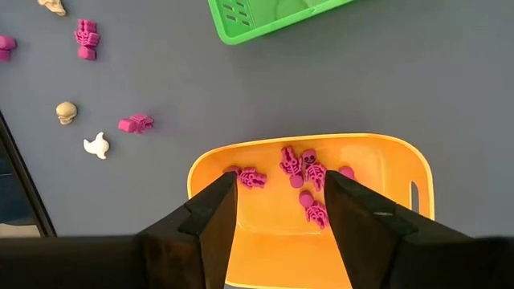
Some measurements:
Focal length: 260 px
1. What is the Euclidean distance from the gripper fingertips to the pink trinket located at (291, 161)? A rough figure will do. Tell me briefly.
10cm in a straight line.
2. Give the lateral move that would center the gripper on the white ghost located at (97, 147). A rough figure will do. Tell me briefly.
Something like 17cm to the left.
3. From the tips of the fingers, how far forward along the approach axis is the white ghost located at (97, 147)? A rough figure will do. Answer in a sentence.
The white ghost located at (97, 147) is 14cm ahead.
